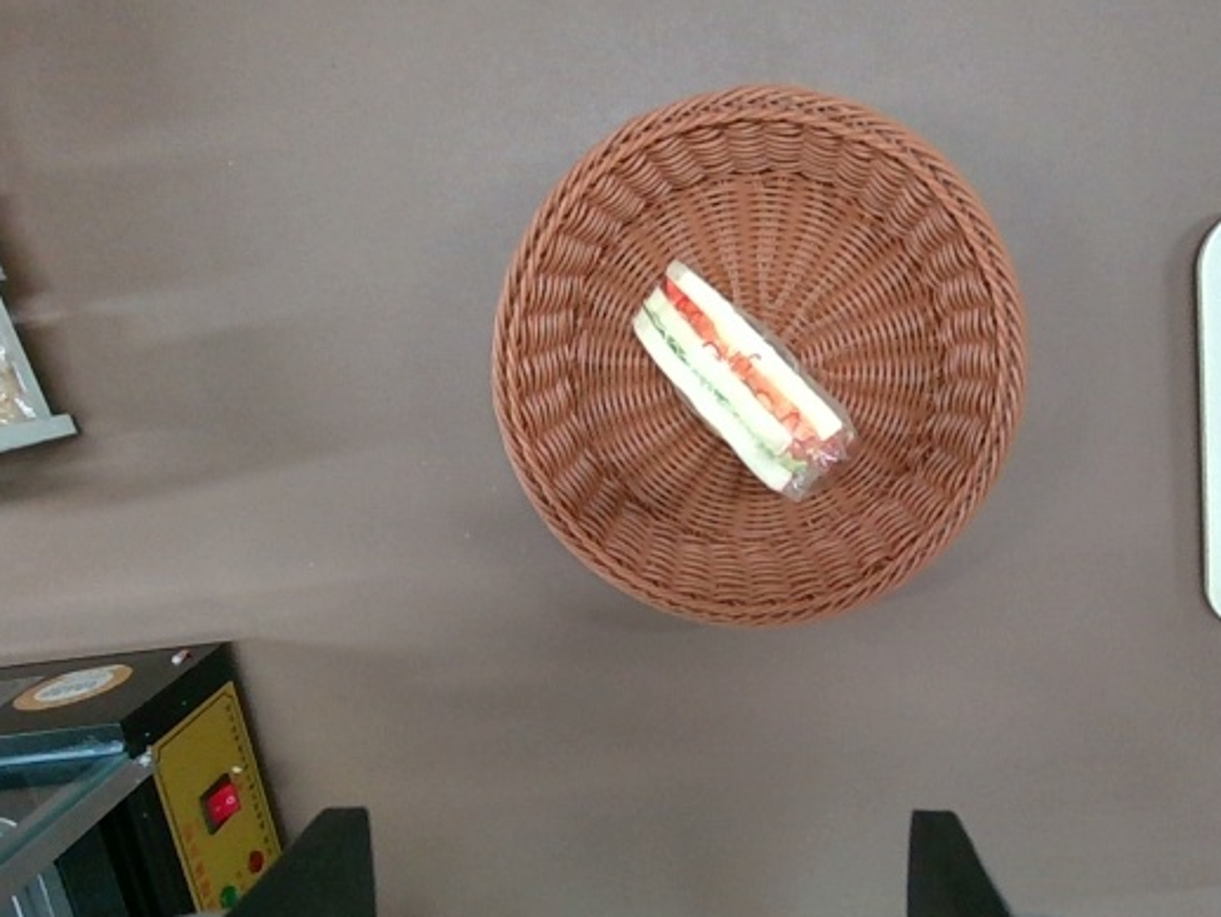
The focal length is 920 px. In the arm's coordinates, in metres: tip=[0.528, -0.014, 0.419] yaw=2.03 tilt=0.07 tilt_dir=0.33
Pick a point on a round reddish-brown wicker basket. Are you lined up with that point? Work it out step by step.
Round reddish-brown wicker basket: at (894, 267)
Spot straight below the gripper: (697, 463)
Error right in the picture ≈ 0.115 m
Error up in the picture ≈ 0.114 m
Picture right, in the arm's axes = (cos(yaw), sin(yaw)) = (cos(2.03), sin(2.03)) = (-0.443, 0.896)
Picture up, in the arm's axes = (-sin(yaw), cos(yaw)) = (-0.896, -0.443)
Move = error right × picture right + error up × picture up = 0.115 × (-0.443, 0.896) + 0.114 × (-0.896, -0.443) = (-0.153, 0.053) m
New position = tip + move = (0.528, -0.014) + (-0.153, 0.053) = (0.375, 0.039) m
Length of the move = √((-0.153)² + 0.053²) = 0.162 m
Lined up (within 0.02 m)? 0.162 ≥ 0.02, so no
